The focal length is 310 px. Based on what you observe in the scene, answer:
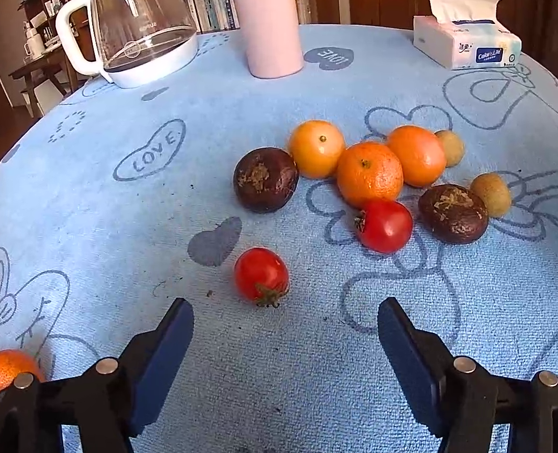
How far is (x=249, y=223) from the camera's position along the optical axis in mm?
191

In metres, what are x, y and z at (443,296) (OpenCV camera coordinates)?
(0.082, 0.036, 0.140)

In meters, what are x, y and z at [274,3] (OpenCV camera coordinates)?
(-0.005, -0.221, 0.254)

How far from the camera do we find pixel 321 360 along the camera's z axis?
131 millimetres

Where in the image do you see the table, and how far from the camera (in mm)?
(83, 195), 235 mm

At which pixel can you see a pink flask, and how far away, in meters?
(266, 6), 0.255 meters

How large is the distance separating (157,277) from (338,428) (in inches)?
5.02

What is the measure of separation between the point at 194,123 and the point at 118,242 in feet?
0.444

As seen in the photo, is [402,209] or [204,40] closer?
[402,209]

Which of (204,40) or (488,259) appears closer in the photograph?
(488,259)

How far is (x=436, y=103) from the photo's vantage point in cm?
24.4

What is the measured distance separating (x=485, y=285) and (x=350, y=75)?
9.78 inches

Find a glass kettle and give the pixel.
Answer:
[141,27]

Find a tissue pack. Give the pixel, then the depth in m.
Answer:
[465,37], 0.261 m

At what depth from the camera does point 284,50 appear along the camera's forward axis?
0.296m

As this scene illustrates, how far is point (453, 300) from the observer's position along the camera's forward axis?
137mm

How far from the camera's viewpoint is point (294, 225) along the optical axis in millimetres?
184

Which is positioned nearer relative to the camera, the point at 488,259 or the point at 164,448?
the point at 164,448

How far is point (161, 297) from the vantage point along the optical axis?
0.164m

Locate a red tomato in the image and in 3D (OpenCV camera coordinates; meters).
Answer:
(261, 275), at (-0.008, 0.022, 0.141)

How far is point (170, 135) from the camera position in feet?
0.872

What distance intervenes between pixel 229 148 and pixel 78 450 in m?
0.232
